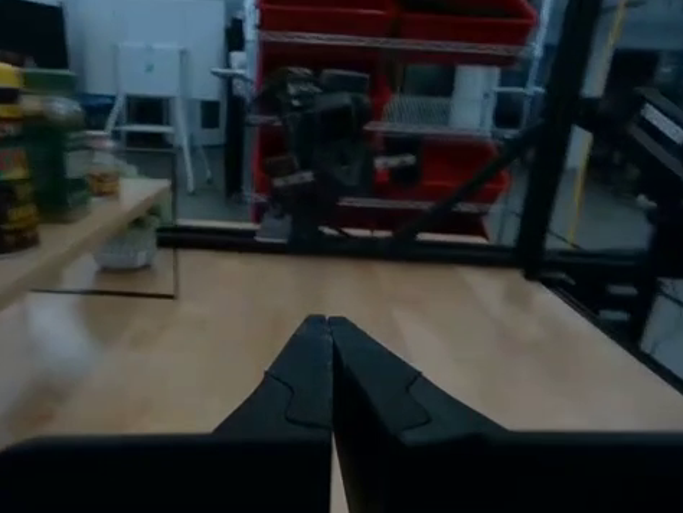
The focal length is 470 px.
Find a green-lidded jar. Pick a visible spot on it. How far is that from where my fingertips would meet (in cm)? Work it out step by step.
Where the fingertips would meet: at (334, 339), depth ≈ 11.0 cm
Green-lidded jar: at (52, 111), depth ≈ 32.1 cm
Ahead = object depth - fingertip depth = 32.1 - 11.0 = 21.1 cm
Right of the fingertips ≈ -17.5 cm
Down from the fingertips ≈ -12.1 cm
Total distance = √(ahead² + right² + down²) = √(21.1² + (-17.5)² + (-12.1)²) = 30.0 cm
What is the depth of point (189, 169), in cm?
439.3
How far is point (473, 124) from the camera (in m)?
2.218
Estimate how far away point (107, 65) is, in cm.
404.1
